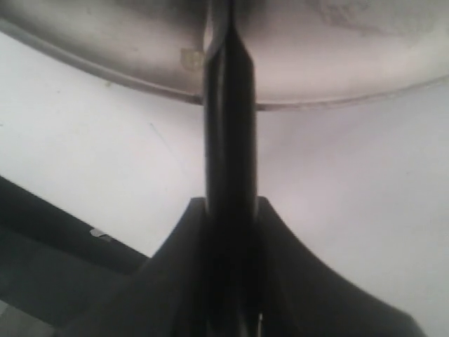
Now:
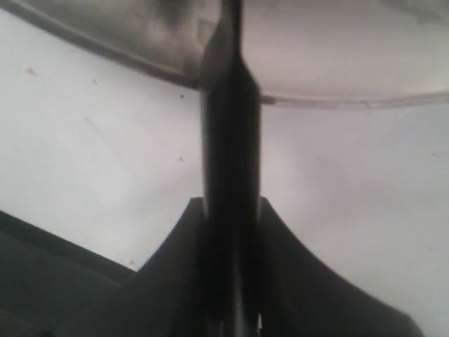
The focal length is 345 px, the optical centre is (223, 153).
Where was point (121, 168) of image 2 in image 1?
[181, 173]
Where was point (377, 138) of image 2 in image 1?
[416, 131]
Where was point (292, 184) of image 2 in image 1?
[338, 183]
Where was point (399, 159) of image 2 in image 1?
[441, 152]
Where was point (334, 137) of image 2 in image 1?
[375, 132]
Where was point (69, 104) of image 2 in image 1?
[140, 115]
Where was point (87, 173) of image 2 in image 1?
[152, 179]
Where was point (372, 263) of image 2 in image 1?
[429, 270]
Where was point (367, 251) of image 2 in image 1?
[421, 256]
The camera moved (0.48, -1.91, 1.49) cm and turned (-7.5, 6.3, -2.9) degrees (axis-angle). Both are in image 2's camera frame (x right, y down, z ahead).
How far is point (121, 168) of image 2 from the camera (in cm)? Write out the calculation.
In image 1: (181, 173)
Lens distortion: small
Corrected for the turn = (181, 173) rotated by (7.5, -6.3, 2.9) degrees = (142, 125)
Shift in y = 125 - 168 = -43 px
Pixels from centre = 125 - 153 = -28 px
Depth = (focal length × move down - pixels from centre × move ahead) / shift = (345 × (-1.91) - (-28) × 1.49) / (-43) = (-658.95 - (-41.72)) / (-43) = -617.23 / (-43) = 14.4 cm
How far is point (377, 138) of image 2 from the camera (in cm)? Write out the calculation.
In image 1: (416, 131)
Lens distortion: small
Corrected for the turn = (416, 131) rotated by (7.5, -6.3, 2.9) degrees = (373, 96)
Shift in y = 96 - 138 = -42 px
Pixels from centre = 96 - 153 = -57 px
Depth = (focal length × move down - pixels from centre × move ahead) / shift = (345 × (-1.91) - (-57) × 1.49) / (-42) = (-658.95 - (-84.93)) / (-42) = -574.02 / (-42) = 13.7 cm
